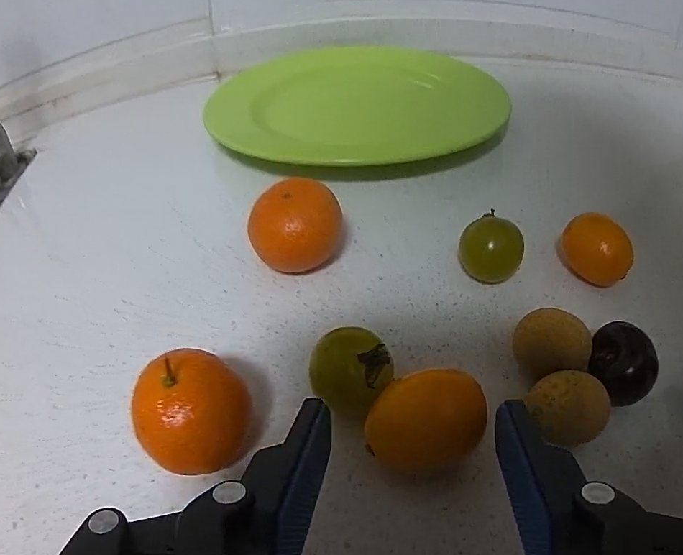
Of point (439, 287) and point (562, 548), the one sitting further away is point (439, 287).
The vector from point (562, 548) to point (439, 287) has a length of 5.2 in.
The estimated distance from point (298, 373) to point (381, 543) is 2.7 in.
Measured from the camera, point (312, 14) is 14.9 in away.
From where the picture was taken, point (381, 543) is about 4.5 in away.
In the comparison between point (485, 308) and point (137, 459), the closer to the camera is point (137, 459).
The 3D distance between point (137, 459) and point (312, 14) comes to 15.8 in.
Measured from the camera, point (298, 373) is 6.3 in away.
